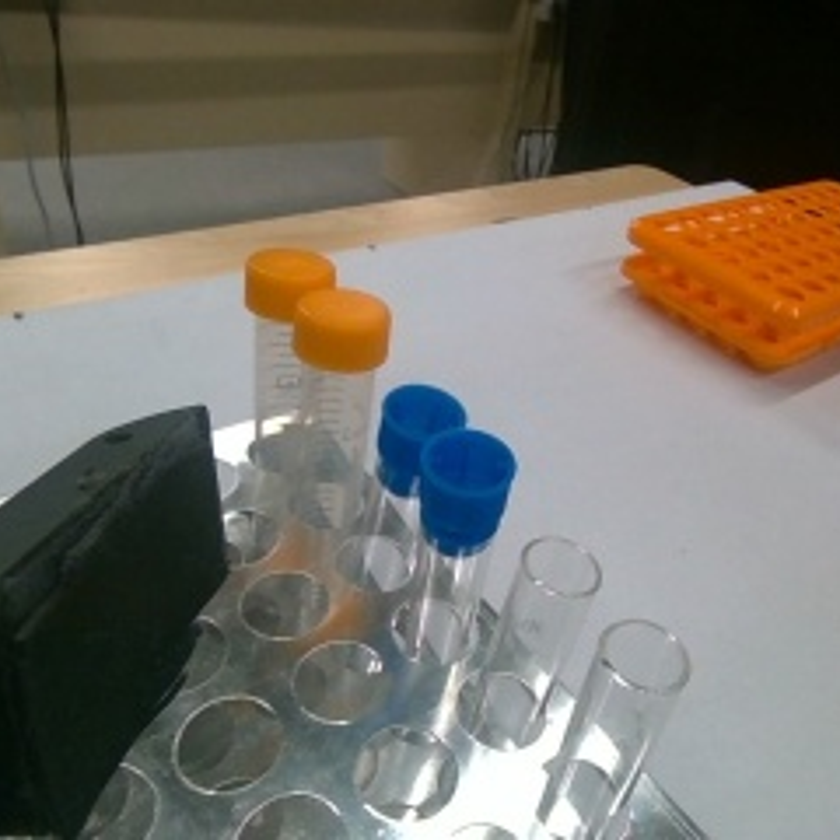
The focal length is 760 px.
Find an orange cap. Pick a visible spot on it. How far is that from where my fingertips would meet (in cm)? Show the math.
Where the fingertips would meet: at (577, 433), depth ~ 11.2 cm
Orange cap: at (285, 271), depth ~ 17.4 cm
Forward = object depth - fingertip depth = 17.4 - 11.2 = 6.2 cm
Right of the fingertips ~ -6.1 cm
Down from the fingertips ~ -3.6 cm
Total distance = sqrt(forward**2 + right**2 + down**2) = sqrt(6.2**2 + (-6.1)**2 + (-3.6)**2) = 9.4 cm
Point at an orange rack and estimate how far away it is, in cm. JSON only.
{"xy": [782, 267], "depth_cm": 44.1}
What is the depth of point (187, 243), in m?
0.486
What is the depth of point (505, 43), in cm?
179.9
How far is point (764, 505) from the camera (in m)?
0.337
